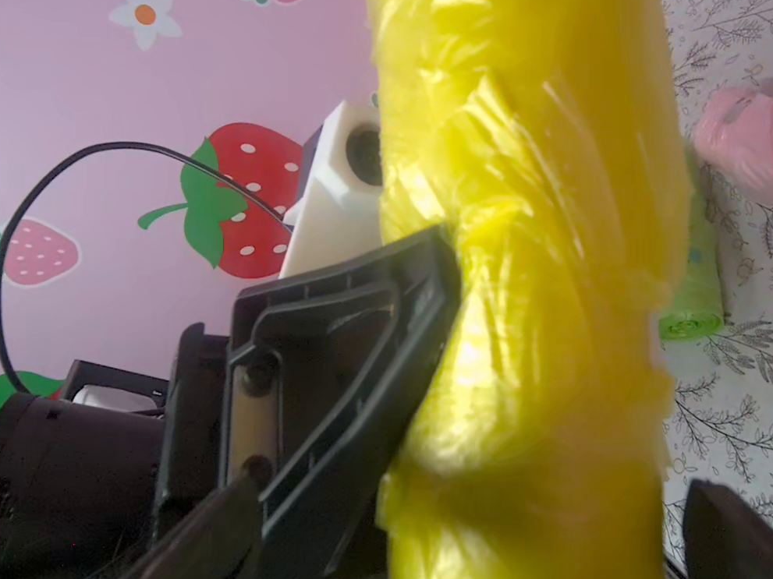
Starting at the camera, which would the arm touch after the shorter straight move, the light green roll near (x=696, y=315) or the yellow roll near (x=530, y=117)?
A. the light green roll
B. the yellow roll
B

Which way should the wrist shift in the image, right or left, to go from hovering above the light green roll near (x=696, y=315) to hovering above the yellow roll near (x=530, y=117)?
A. right
B. left
B

After turning the image 90 degrees counterclockwise, is the yellow roll near (x=530, y=117) below or above the light green roll near (x=696, y=315)?
A. below
B. above
A

Starting at the camera, which would the arm touch after the shorter straight move, the light green roll near (x=696, y=315) or the yellow roll near (x=530, y=117)?
A. the light green roll
B. the yellow roll
B

